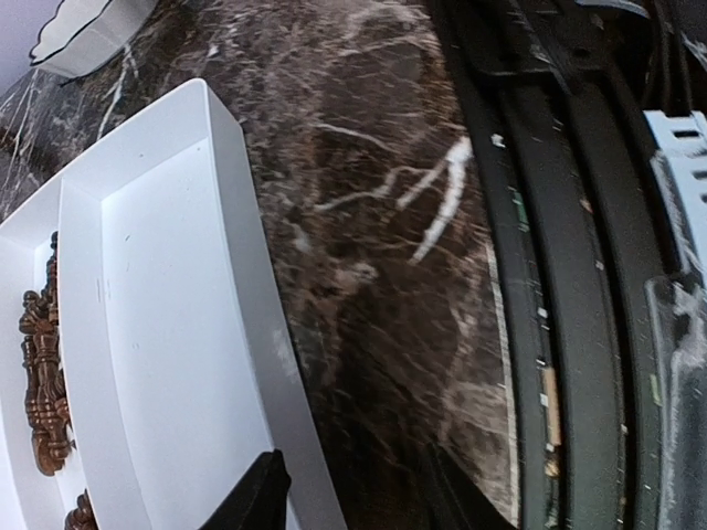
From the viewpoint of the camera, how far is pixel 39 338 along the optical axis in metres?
0.170

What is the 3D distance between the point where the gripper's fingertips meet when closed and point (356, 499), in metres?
0.044

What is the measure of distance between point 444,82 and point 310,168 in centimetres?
7.2

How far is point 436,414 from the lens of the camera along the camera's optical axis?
12.3 cm

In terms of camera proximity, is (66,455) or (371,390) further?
(66,455)

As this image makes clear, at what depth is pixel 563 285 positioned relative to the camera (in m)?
0.121

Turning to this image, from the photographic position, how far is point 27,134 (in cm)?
26.0

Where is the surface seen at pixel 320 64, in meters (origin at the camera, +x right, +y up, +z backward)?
(-0.012, 0.102, -0.174)

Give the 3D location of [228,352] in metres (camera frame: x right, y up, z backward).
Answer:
(-0.047, -0.035, -0.148)

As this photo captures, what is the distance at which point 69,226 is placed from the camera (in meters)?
0.162

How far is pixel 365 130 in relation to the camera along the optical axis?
15.7cm

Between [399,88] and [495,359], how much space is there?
121mm

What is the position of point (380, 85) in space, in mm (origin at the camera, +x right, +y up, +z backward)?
(17, 83, -161)

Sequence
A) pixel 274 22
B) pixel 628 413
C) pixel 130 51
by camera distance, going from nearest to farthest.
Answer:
pixel 628 413 → pixel 274 22 → pixel 130 51

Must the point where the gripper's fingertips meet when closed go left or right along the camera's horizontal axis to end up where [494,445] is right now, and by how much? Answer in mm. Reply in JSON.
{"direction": "right", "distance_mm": 50}

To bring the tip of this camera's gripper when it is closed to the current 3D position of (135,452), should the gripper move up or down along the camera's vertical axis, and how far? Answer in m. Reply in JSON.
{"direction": "down", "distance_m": 0.036}

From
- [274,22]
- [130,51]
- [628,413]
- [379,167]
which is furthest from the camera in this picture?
[130,51]

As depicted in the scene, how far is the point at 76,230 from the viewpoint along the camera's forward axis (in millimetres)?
167

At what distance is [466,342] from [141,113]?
0.172 metres

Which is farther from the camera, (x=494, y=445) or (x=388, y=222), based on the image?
(x=388, y=222)

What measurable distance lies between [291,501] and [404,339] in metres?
0.068

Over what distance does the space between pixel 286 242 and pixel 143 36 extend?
23.4 cm

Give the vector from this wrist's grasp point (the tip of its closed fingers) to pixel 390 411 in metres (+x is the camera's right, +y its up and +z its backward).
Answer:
(0.014, 0.002, -0.035)

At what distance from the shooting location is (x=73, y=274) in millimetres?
157

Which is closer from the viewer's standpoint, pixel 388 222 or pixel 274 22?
pixel 388 222

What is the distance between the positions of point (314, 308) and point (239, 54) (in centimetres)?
15.6

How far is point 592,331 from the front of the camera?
0.114 m
